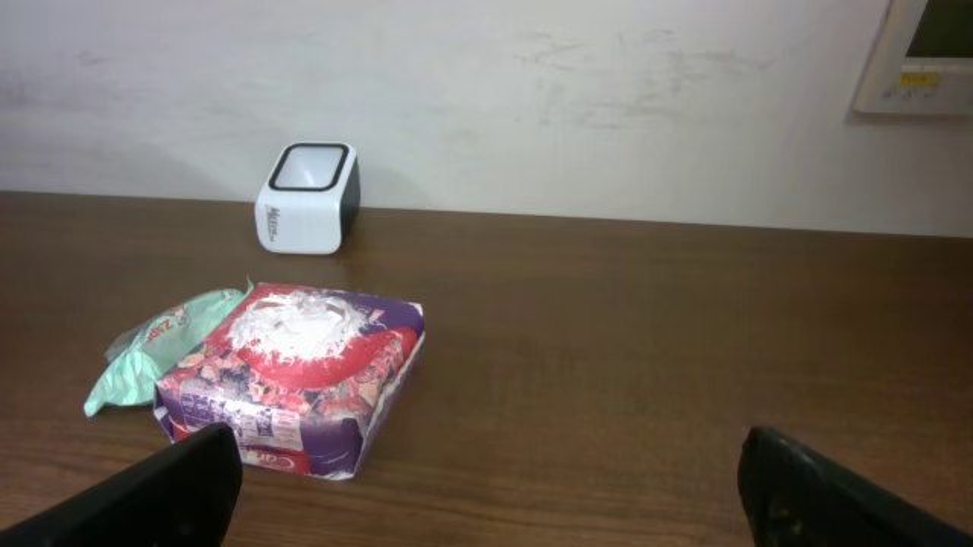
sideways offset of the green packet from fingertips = Left: 22.2 cm
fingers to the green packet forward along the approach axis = 20.0 cm
